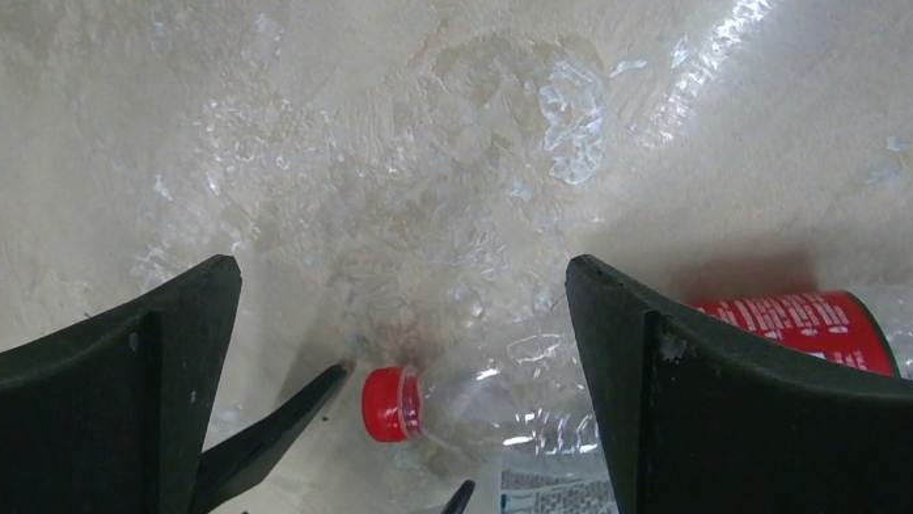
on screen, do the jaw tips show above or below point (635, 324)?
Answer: above
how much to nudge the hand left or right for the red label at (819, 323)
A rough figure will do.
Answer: 14 cm to the right
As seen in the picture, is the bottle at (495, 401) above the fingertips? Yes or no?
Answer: no
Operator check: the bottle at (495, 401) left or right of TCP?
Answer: right
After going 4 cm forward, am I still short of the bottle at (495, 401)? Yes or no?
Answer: no
